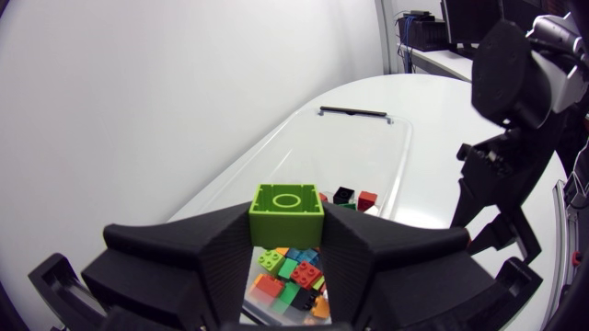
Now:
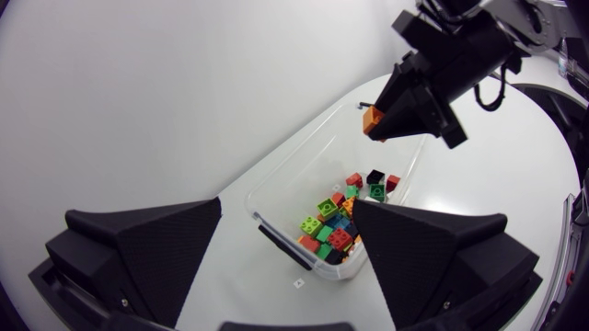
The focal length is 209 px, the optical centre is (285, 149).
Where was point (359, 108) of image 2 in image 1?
[319, 113]
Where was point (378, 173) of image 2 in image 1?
[346, 190]
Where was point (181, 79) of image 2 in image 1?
[118, 88]
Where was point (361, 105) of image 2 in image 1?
[322, 110]
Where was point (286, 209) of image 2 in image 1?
hidden
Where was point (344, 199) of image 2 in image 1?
hidden
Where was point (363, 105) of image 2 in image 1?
[324, 110]
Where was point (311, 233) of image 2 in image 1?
[272, 270]
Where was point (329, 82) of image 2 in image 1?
[283, 93]
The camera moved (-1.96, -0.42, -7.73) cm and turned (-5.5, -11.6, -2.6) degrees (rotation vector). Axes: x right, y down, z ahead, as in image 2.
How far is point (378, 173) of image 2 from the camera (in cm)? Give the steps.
Match in image 1: (346, 190)
Lens distortion: too large to triangulate
Estimated depth ≈ 43.4 cm
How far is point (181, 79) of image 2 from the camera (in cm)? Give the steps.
Match in image 1: (118, 88)
Lens distortion: too large to triangulate
Estimated depth ≈ 44.9 cm
